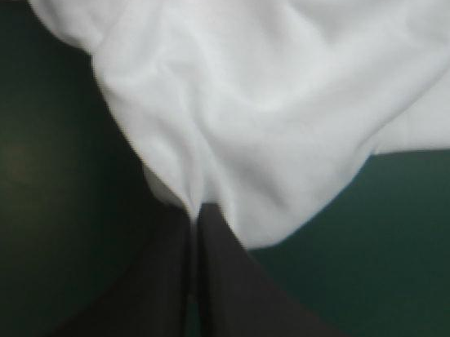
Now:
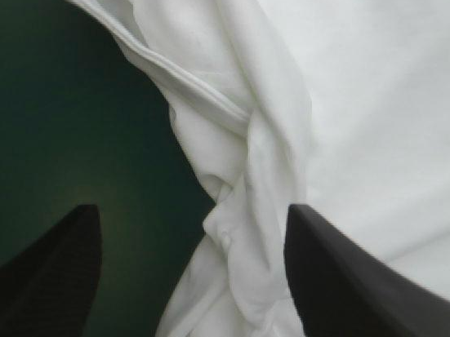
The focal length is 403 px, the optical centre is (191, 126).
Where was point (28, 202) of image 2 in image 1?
out of view
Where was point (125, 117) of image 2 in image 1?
out of view
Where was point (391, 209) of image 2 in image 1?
out of view
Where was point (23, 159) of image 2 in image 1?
out of view
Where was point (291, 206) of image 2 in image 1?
on the gripper
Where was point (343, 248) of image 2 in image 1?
on the gripper
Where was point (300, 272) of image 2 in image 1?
on the gripper
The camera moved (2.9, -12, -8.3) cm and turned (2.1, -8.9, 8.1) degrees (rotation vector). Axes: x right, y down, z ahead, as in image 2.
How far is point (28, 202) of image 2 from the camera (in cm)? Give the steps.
In image 1: out of view, so can't triangulate
Estimated depth ≈ 23.6 cm
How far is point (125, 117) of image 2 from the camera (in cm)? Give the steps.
In image 1: out of view, so can't triangulate
Estimated depth ≈ 22.3 cm
